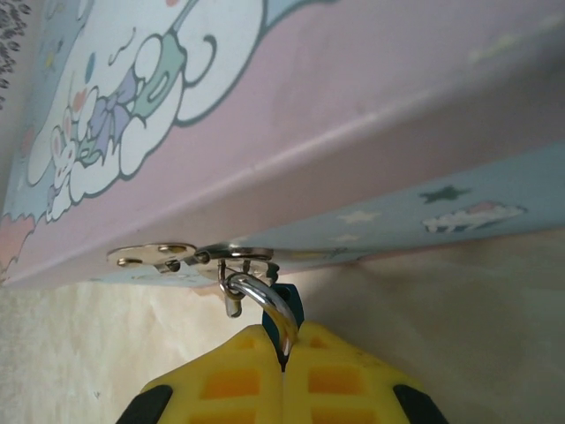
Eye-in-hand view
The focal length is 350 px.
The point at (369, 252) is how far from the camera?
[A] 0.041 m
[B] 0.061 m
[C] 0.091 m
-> [C] 0.091 m
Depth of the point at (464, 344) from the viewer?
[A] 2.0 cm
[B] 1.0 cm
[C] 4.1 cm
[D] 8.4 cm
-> [D] 8.4 cm
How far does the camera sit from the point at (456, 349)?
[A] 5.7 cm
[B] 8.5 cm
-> [B] 8.5 cm
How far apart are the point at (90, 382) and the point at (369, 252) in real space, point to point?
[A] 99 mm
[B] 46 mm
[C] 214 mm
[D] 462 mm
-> [C] 214 mm
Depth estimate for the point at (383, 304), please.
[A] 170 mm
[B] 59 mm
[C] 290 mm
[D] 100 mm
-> [D] 100 mm
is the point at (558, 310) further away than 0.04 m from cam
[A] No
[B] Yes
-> [B] Yes
